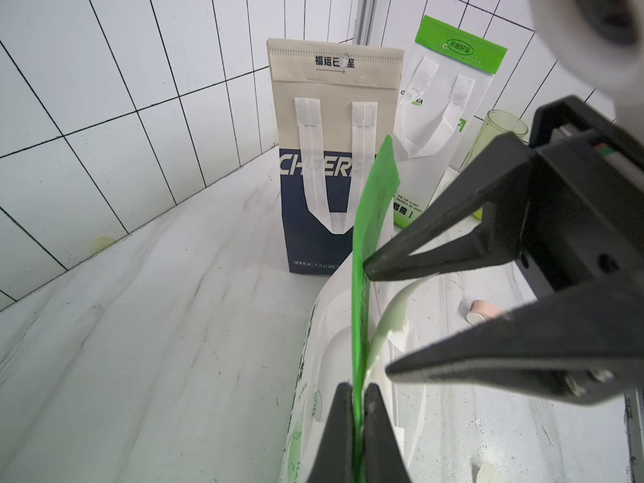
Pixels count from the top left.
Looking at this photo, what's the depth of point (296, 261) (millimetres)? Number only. 380
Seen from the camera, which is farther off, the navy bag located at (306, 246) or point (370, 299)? navy bag located at (306, 246)
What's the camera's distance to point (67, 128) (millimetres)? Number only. 331
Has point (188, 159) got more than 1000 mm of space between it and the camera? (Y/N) N
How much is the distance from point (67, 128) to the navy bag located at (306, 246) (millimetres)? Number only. 284
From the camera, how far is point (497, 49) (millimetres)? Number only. 318
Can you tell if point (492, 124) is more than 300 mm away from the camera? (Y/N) Y
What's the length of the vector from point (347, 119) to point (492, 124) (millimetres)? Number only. 382
